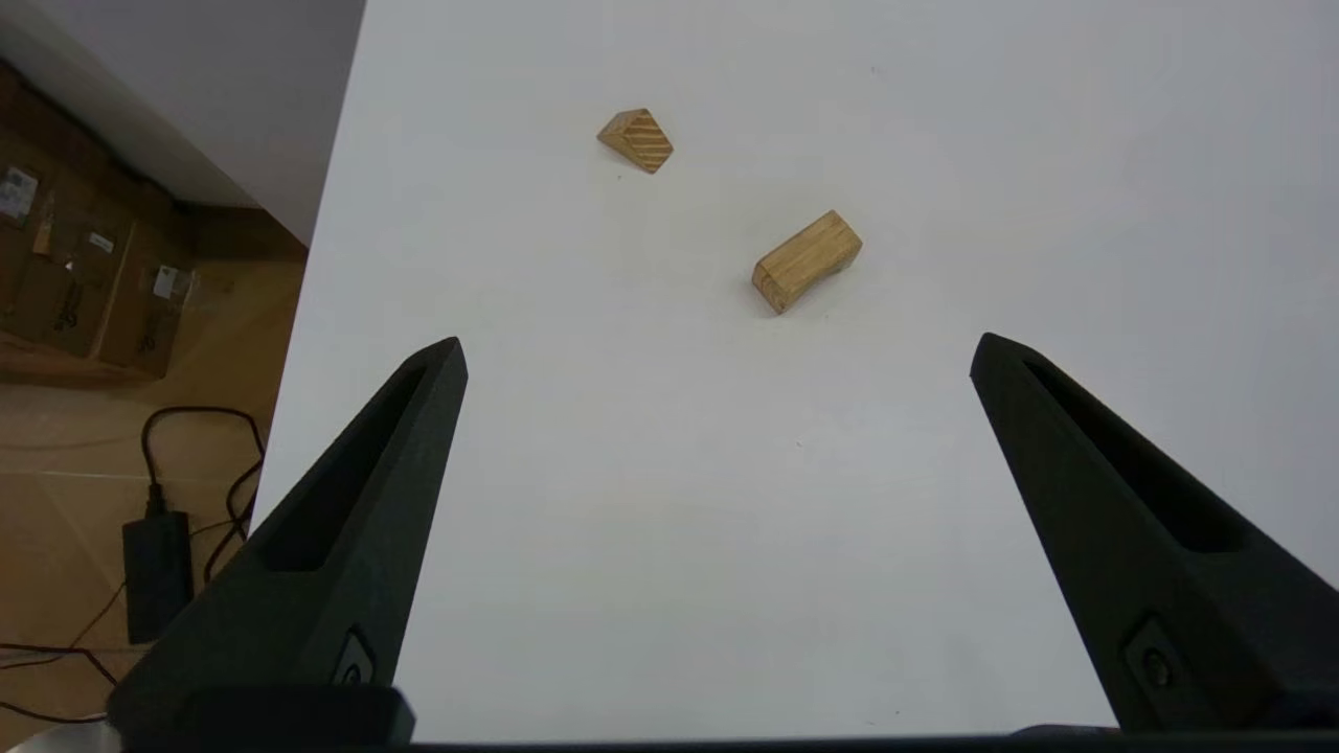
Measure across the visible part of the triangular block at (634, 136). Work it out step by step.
Actual span ≈ 4.5 cm
Endpoints: (614, 116), (662, 164)
Apparent span = √((662 - 614)² + (164 - 116)²) = 68 px
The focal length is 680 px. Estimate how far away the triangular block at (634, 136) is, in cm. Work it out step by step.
Depth = focal length × actual span / apparent span = 680 × 4.5 / 68 = 45.0 cm
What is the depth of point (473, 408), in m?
0.402
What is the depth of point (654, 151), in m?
0.447
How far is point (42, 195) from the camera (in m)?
0.891
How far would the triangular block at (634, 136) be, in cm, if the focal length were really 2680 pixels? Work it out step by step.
Depth = focal length × actual span / apparent span = 2680 × 4.5 / 68 = 177.4 cm
